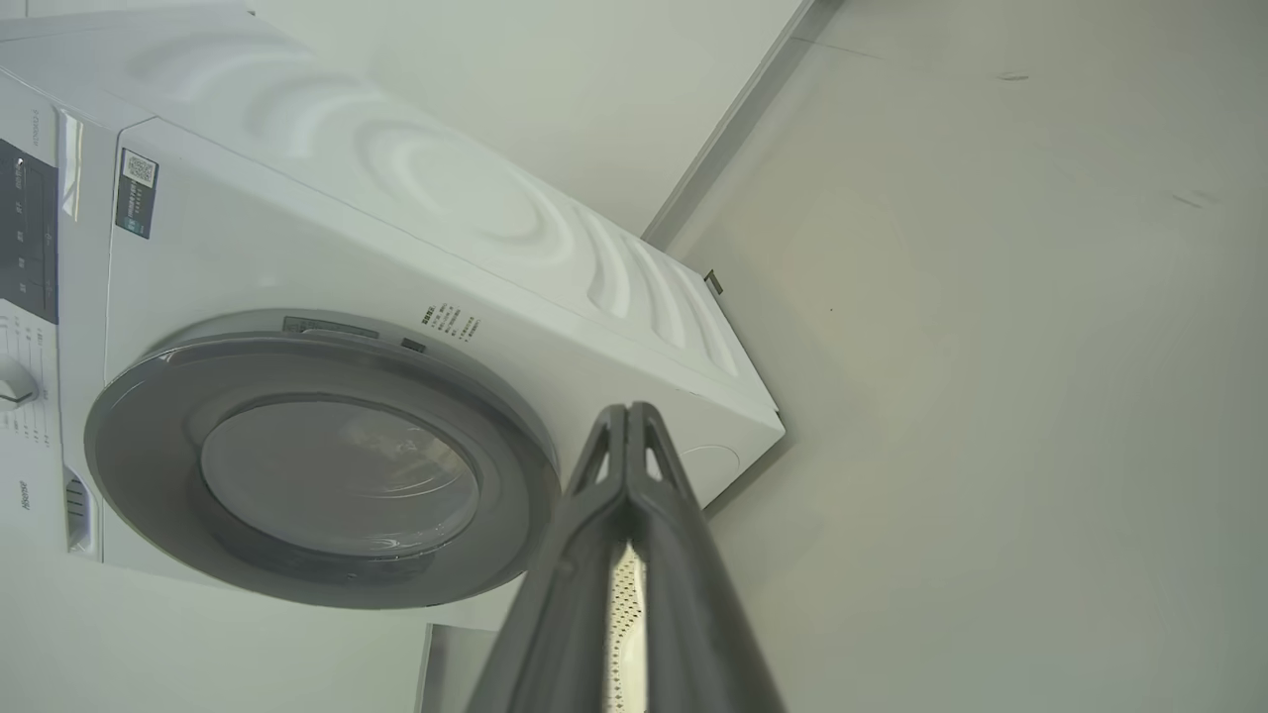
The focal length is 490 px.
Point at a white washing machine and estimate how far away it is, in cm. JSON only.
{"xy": [332, 325], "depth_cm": 43.2}
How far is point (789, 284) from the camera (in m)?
0.763
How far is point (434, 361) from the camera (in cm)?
43.9
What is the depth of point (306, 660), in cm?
125.3
